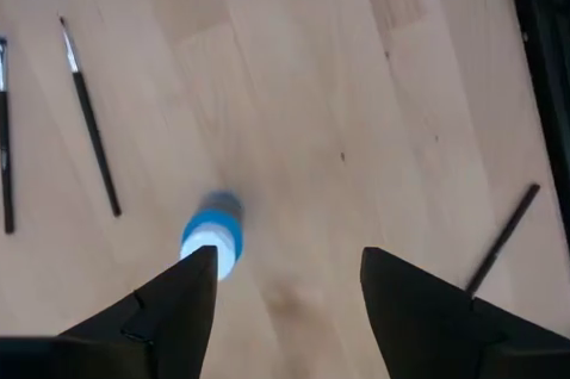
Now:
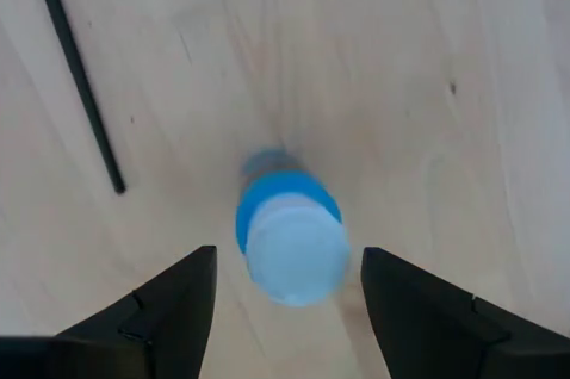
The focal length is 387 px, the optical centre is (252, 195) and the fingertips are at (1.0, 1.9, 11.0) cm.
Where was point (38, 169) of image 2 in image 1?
[63, 197]
